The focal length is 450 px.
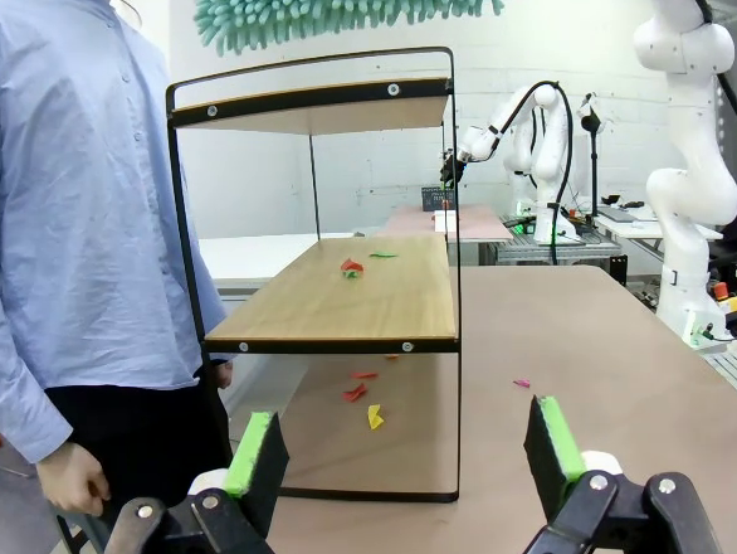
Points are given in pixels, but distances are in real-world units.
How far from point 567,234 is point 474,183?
164.0cm

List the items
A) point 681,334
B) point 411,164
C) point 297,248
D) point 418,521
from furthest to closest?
1. point 411,164
2. point 297,248
3. point 681,334
4. point 418,521

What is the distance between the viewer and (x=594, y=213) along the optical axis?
2252 mm

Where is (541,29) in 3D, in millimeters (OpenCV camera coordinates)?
(1362, -1986, 3081)

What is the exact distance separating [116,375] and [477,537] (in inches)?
16.05

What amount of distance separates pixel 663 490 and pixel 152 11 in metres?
1.940

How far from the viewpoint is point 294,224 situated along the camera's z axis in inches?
137.57

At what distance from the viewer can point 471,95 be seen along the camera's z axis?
129.54 inches

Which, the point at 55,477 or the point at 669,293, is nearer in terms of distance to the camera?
the point at 55,477

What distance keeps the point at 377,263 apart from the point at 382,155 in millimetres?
3102

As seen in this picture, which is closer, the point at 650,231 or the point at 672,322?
the point at 672,322

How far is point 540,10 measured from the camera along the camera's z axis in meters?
3.039

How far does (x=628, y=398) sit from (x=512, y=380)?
152 millimetres

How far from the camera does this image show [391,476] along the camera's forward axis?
403 millimetres

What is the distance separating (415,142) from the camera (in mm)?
3431

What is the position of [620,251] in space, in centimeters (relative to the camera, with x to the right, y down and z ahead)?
(112.2, -12.4, 181.1)

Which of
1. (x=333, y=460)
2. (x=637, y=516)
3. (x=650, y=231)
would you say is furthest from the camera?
(x=650, y=231)

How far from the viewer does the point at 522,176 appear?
2.684 metres

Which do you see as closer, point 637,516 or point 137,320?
point 637,516

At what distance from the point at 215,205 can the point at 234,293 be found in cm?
115.2

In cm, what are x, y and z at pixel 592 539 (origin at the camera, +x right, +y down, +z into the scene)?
(4.4, 5.1, 7.1)

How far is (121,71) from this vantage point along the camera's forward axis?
46.6 cm

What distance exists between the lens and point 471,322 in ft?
2.489
